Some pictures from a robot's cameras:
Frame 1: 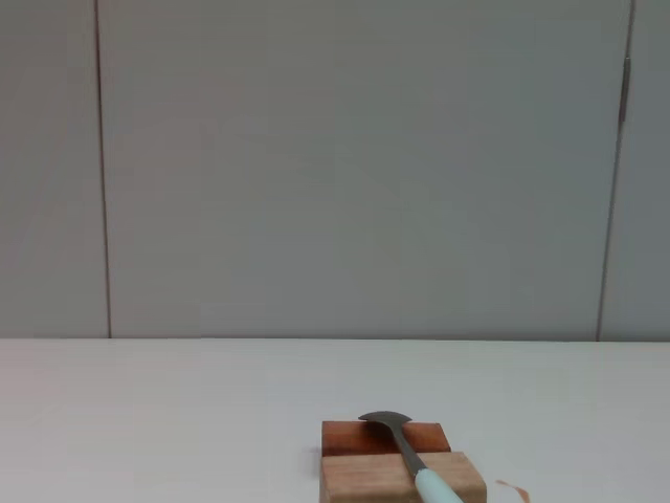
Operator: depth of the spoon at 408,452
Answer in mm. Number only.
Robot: 256
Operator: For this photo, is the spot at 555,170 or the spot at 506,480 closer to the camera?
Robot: spot at 506,480
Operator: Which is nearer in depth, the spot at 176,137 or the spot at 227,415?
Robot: spot at 227,415
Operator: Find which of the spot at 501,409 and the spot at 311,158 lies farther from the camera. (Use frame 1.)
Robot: spot at 311,158
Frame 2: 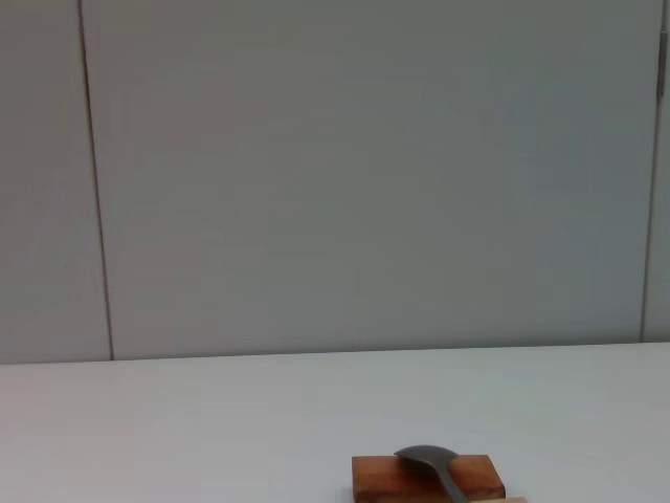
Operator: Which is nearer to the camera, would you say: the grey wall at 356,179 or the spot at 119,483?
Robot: spot at 119,483
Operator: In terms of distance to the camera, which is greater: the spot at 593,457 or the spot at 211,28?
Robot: spot at 211,28
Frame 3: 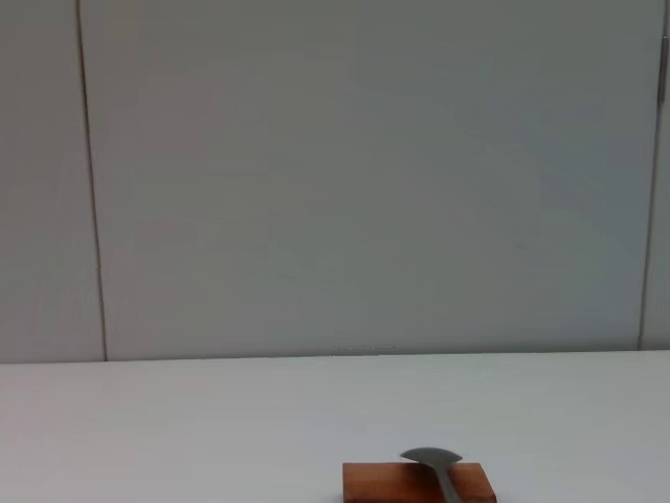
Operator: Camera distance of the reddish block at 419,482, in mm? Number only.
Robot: 255
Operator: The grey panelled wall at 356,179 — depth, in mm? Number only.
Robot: 451
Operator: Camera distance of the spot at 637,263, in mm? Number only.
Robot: 468
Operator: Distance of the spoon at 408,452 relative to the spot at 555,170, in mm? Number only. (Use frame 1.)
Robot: 318
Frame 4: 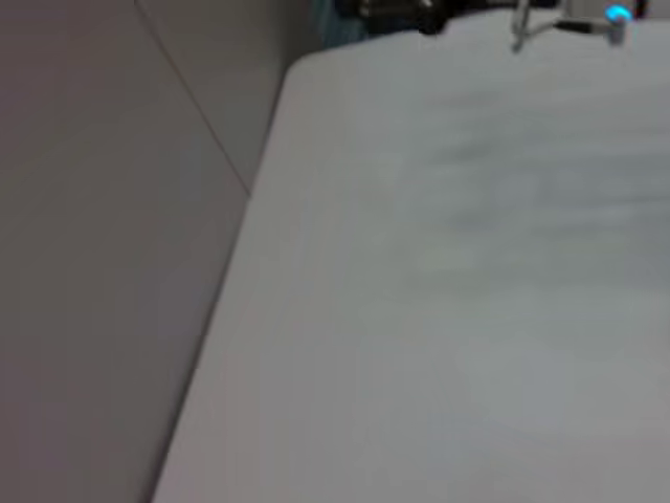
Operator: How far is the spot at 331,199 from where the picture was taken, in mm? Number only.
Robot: 612
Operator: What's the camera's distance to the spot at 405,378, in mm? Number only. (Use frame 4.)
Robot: 450
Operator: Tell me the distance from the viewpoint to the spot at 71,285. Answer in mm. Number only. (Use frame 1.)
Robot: 505
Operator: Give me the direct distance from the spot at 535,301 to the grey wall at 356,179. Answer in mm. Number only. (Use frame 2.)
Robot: 162
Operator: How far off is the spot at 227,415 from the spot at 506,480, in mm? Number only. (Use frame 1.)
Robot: 160
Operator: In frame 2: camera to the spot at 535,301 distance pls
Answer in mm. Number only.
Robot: 477
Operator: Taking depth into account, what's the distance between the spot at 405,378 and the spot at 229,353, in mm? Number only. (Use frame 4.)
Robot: 154
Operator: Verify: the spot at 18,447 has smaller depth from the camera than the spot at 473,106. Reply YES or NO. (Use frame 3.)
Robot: YES
